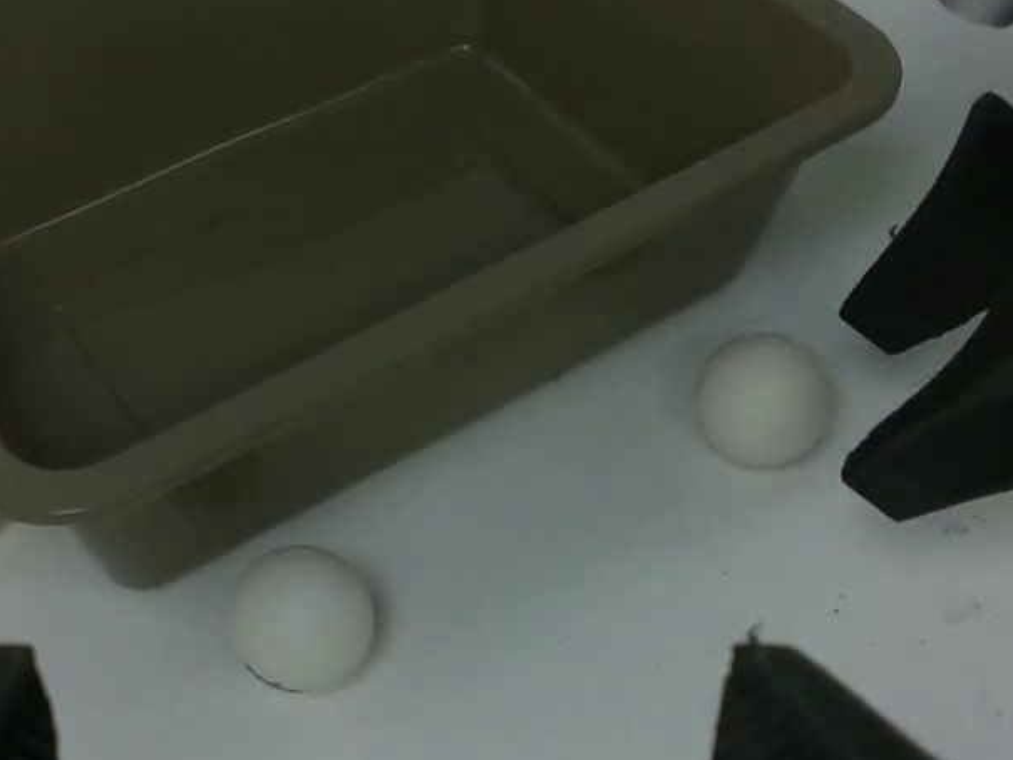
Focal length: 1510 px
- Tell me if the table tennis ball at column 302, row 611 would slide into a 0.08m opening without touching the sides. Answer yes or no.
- yes
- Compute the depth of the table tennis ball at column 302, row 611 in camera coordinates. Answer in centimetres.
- 41cm from the camera.
